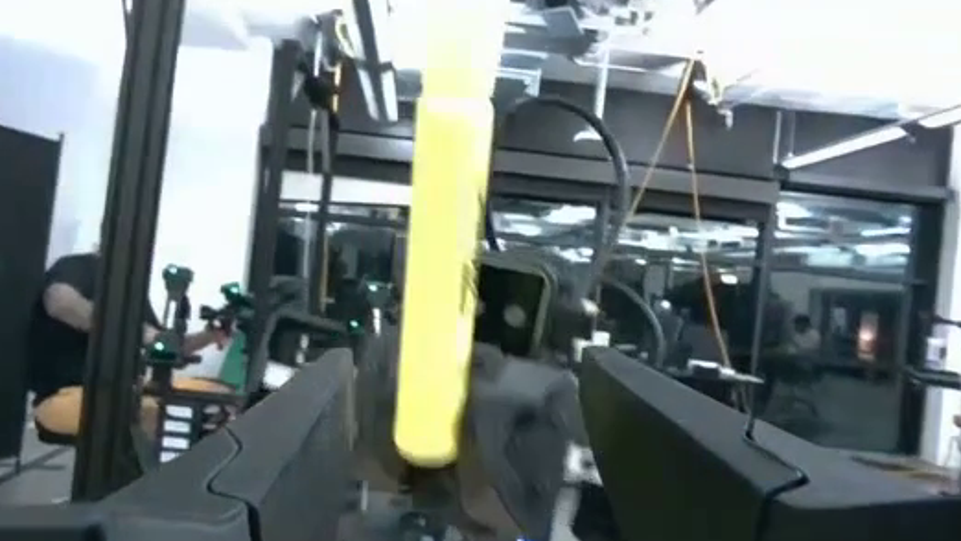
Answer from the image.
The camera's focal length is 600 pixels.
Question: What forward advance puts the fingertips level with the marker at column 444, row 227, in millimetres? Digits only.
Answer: 38

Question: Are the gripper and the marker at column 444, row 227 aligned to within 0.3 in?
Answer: no

